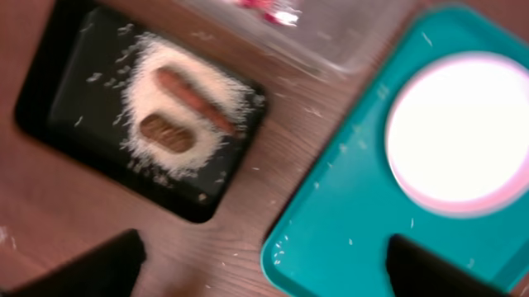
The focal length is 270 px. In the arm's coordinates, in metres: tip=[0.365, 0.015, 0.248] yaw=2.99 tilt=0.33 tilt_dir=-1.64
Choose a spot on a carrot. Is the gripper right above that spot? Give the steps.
Carrot: at (173, 82)
Spot straight below the gripper: (270, 149)
Error right in the image ≈ -0.113 m
Error up in the image ≈ 0.080 m
Image right, in the arm's axes = (cos(yaw), sin(yaw)) = (cos(2.99), sin(2.99)) = (-0.989, 0.151)
Image up, in the arm's axes = (-sin(yaw), cos(yaw)) = (-0.151, -0.989)
Move = error right × image right + error up × image up = -0.113 × (-0.989, 0.151) + 0.080 × (-0.151, -0.989) = (0.100, -0.096) m
New position = tip + move = (0.365, 0.015) + (0.100, -0.096) = (0.465, -0.081) m
Length of the move = √(0.100² + (-0.096)²) = 0.139 m
Lined up (within 0.02 m)? 0.139 ≥ 0.02, so no
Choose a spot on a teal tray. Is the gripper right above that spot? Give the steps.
Teal tray: at (351, 207)
Spot straight below the gripper: (270, 149)
Error right in the image ≈ 0.109 m
Error up in the image ≈ -0.075 m
Image right, in the arm's axes = (cos(yaw), sin(yaw)) = (cos(2.99), sin(2.99)) = (-0.989, 0.151)
Image up, in the arm's axes = (-sin(yaw), cos(yaw)) = (-0.151, -0.989)
Move = error right × image right + error up × image up = 0.109 × (-0.989, 0.151) + (-0.075) × (-0.151, -0.989) = (-0.096, 0.091) m
New position = tip + move = (0.365, 0.015) + (-0.096, 0.091) = (0.269, 0.106) m
Length of the move = √((-0.096)² + 0.091²) = 0.132 m
Lined up (within 0.02 m)? 0.132 ≥ 0.02, so no
